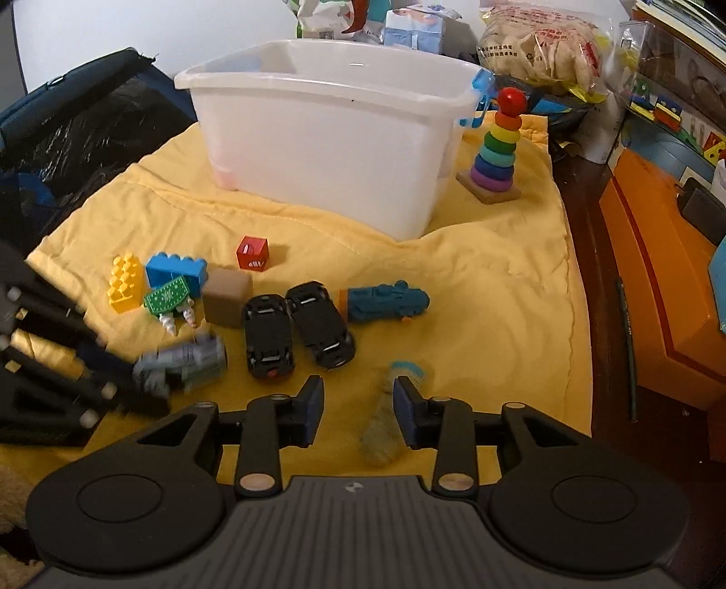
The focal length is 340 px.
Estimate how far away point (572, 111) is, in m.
0.377
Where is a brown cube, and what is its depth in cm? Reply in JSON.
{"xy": [226, 297], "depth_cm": 21.3}
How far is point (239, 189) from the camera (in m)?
0.325
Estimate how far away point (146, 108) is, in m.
0.714
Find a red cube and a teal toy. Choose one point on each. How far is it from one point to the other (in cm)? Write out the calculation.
Red cube: at (252, 254), depth ≈ 25.2 cm
Teal toy: at (385, 301), depth ≈ 23.0 cm
Difference across the image ≈ 10.7 cm
Depth difference = 25.2 - 23.0 = 2.2 cm
Straight-line distance = √(difference across the image² + depth difference²) = √(10.7² + 2.2²) = 10.9 cm
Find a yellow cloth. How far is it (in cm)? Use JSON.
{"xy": [490, 290], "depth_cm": 25.1}
